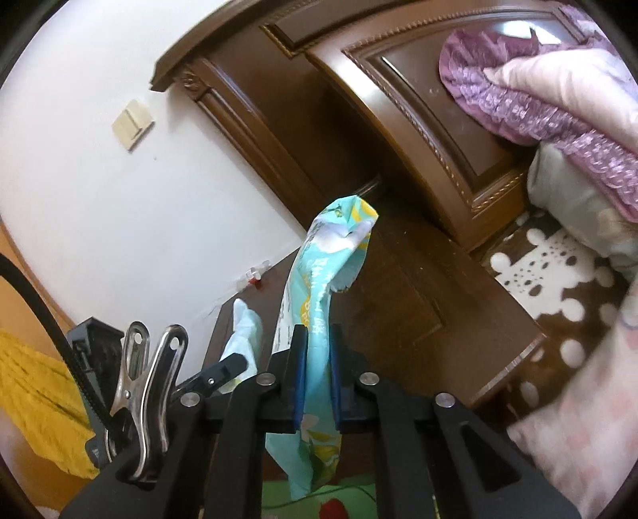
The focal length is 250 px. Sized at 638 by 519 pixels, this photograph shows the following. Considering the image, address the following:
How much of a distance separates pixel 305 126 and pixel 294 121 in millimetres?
21

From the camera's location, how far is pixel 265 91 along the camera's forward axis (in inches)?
12.63

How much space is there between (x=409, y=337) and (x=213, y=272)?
1.497 ft

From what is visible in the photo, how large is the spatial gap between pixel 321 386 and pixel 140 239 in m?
0.564

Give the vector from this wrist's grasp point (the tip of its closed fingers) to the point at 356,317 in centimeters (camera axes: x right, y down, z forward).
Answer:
(3.9, 1.7, 12.8)

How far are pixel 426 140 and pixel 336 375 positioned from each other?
0.274 meters

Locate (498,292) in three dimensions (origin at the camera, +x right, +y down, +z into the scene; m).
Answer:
(0.150, 0.021, 0.165)

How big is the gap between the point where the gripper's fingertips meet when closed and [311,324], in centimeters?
1.8

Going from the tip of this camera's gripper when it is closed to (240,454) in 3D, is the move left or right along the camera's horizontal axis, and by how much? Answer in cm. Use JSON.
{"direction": "left", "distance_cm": 2.0}

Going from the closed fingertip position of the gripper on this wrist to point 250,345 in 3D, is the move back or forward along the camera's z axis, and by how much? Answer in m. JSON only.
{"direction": "forward", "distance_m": 0.090}

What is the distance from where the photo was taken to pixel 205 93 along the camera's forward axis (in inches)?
11.59

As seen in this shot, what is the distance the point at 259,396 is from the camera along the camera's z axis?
0.069 metres

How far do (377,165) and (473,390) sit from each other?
364 millimetres

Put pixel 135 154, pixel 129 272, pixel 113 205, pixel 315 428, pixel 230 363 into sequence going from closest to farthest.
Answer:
pixel 315 428 < pixel 230 363 < pixel 135 154 < pixel 113 205 < pixel 129 272

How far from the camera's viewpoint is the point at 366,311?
25.4 centimetres

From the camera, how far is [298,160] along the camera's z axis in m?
0.388

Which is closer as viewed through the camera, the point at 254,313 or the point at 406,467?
the point at 406,467

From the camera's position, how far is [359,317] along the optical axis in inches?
10.03

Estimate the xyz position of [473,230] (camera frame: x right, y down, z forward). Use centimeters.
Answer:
(18.6, -4.5, 25.1)

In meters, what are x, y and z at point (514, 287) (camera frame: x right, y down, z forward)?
(0.219, 0.022, 0.211)

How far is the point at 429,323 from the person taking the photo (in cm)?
19.4

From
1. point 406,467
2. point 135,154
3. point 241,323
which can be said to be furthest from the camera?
point 135,154

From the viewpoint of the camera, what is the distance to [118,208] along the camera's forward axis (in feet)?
1.356

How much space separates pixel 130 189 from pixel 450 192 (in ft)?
1.927

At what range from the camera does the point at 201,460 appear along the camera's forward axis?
0.049m

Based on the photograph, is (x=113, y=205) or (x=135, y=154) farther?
(x=113, y=205)

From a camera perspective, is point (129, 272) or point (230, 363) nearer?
point (230, 363)
